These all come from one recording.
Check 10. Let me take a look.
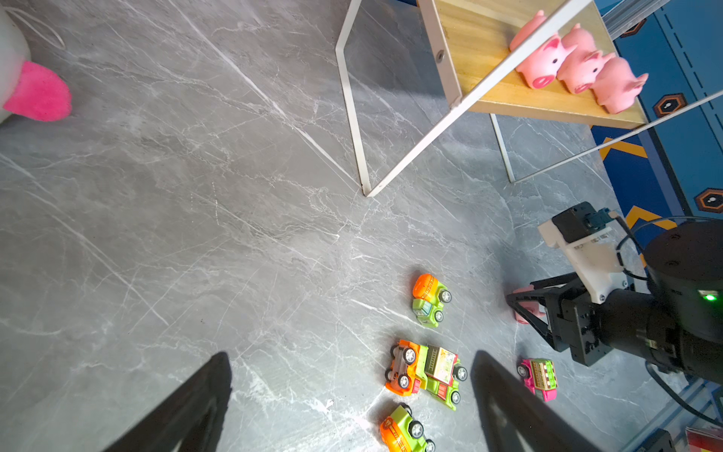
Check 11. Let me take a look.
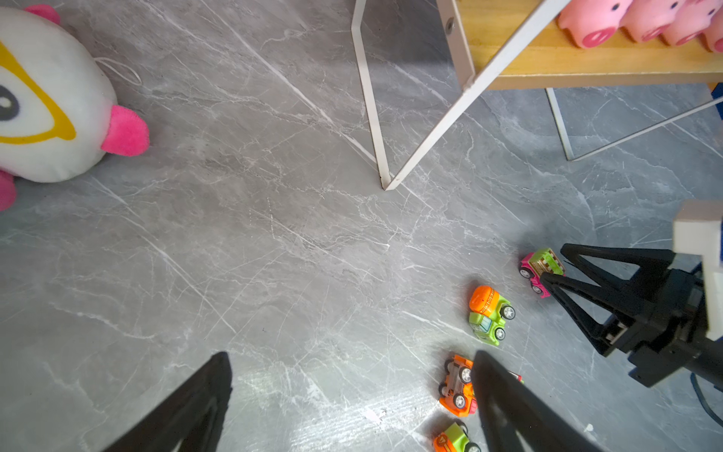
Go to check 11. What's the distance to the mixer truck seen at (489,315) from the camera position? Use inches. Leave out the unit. 10.4
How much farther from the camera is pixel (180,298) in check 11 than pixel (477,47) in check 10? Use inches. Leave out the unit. 1.5
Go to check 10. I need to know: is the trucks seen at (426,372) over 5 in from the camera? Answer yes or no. Yes
